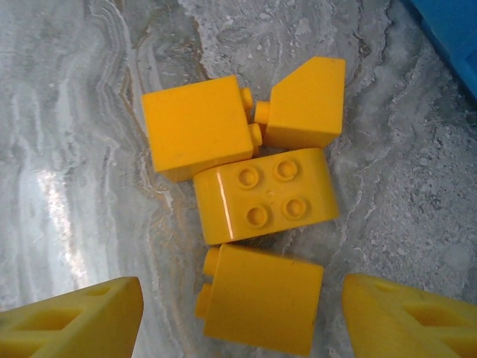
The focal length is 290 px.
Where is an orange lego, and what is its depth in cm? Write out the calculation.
Location: (269, 194)
Edge pixels: (199, 209), (330, 181)
Size in pixels = √((330 - 199)² + (209 - 181)²) = 134 px
Physical size ≈ 5.9 cm
Distance = focal length · physical size / size in pixels = 290 · 5.9 / 134 = 12.8 cm
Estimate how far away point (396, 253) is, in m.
0.137
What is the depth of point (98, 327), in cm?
6.8
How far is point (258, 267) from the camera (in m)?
0.105
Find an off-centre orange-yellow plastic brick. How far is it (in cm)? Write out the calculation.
Location: (258, 302)
Edge pixels: (203, 287), (316, 310)
Size in pixels = √((316 - 203)² + (310 - 287)²) = 115 px
Physical size ≈ 4.3 cm
Distance = focal length · physical size / size in pixels = 290 · 4.3 / 115 = 10.8 cm
